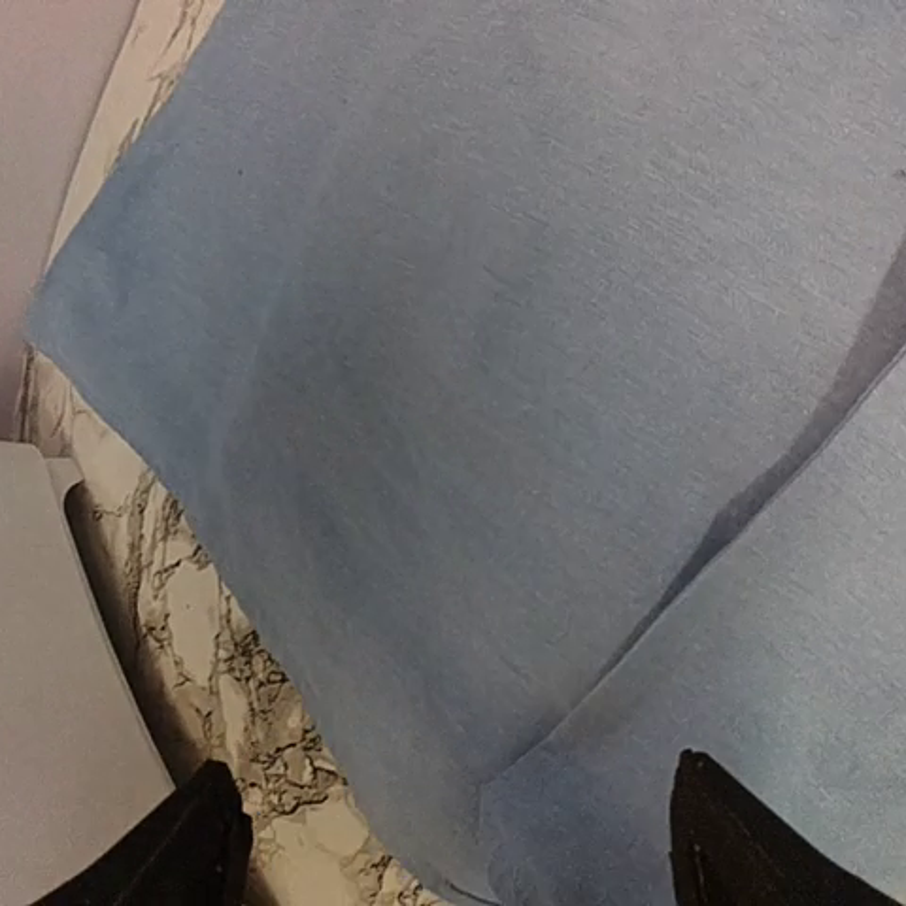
What's the remaining forward stroke to the blue cloth at column 469, row 302? Reply in plain English.
The blue cloth at column 469, row 302 lies ahead of the gripper tips, along the gripper axis, by 100 mm.
Shift needed to aim at the blue cloth at column 469, row 302, excluding any forward motion? Reply in plain English.
Centering the claw on the blue cloth at column 469, row 302 means moving it 4 mm right and 58 mm up.
